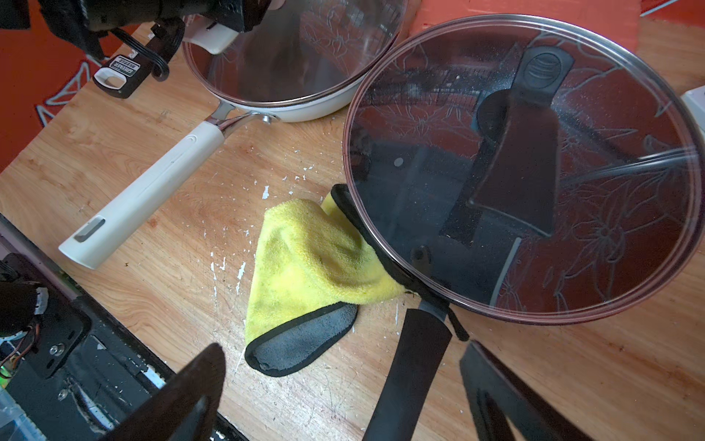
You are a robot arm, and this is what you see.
Forward distance along the tool axis, fingertips to the pot lid at column 522, row 144?
9 cm

In the wrist camera, up or down from the end effector centerline, how far is the pot lid at column 522, row 144?
up by 6 cm

Give me the side offset to the pot lid at column 522, row 144, measured from the fingertips.
right by 11 cm

You're trying to reach the yellow cloth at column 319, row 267. Move left or right?
left

How far to go forward till I'm level with the yellow cloth?
12 cm

